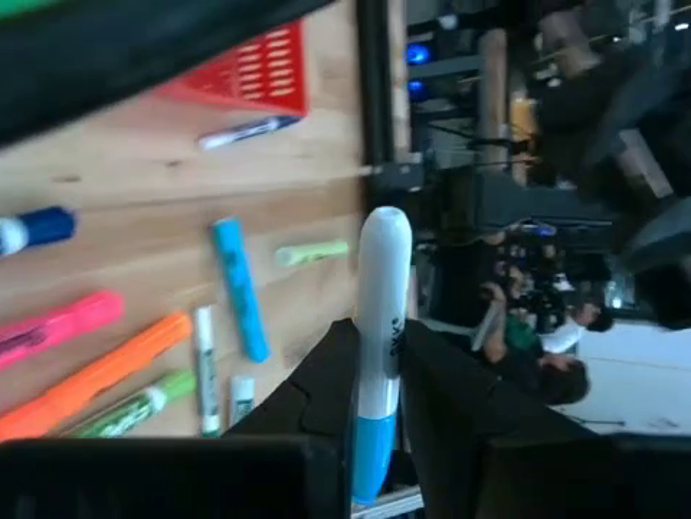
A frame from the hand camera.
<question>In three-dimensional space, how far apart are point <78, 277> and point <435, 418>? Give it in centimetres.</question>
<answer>about 24 cm</answer>
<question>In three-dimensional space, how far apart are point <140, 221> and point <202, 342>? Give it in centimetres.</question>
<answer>about 10 cm</answer>
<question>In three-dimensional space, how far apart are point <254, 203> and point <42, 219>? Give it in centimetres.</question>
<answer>about 19 cm</answer>
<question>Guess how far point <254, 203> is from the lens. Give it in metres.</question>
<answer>about 0.39 m</answer>
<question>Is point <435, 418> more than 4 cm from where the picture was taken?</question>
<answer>yes</answer>
